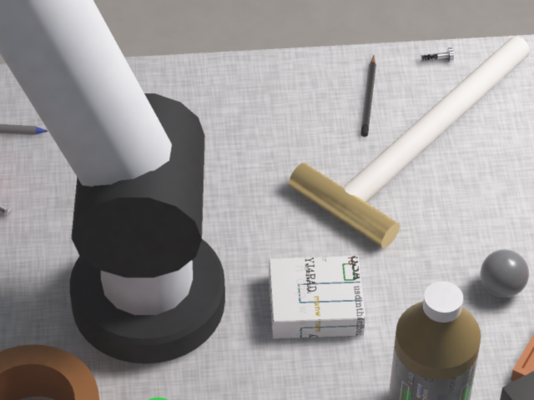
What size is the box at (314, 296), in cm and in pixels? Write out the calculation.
Actual size ≈ 8.0 cm
Edge pixels: (270, 298), (362, 295)
Size in pixels = √((362 − 270)² + (298 − 295)²) = 92 px
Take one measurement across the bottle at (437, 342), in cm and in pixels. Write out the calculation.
Actual size ≈ 6.7 cm
Edge pixels: (394, 338), (479, 347)
Size in pixels = √((479 − 394)² + (347 − 338)²) = 85 px
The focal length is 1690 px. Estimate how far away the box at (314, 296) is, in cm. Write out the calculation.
Distance = focal length × actual size ÷ size in pixels = 1690 × 8.0 ÷ 92 = 147.0 cm
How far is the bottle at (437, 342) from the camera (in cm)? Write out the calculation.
Distance = focal length × actual size ÷ size in pixels = 1690 × 6.7 ÷ 85 = 133.2 cm
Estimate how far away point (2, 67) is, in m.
1.684
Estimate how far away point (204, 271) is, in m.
1.474
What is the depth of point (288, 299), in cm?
146.6
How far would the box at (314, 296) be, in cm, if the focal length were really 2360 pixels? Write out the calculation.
Distance = focal length × actual size ÷ size in pixels = 2360 × 8.0 ÷ 92 = 205.2 cm
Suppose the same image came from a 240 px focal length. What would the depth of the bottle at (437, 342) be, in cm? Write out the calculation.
Distance = focal length × actual size ÷ size in pixels = 240 × 6.7 ÷ 85 = 18.9 cm
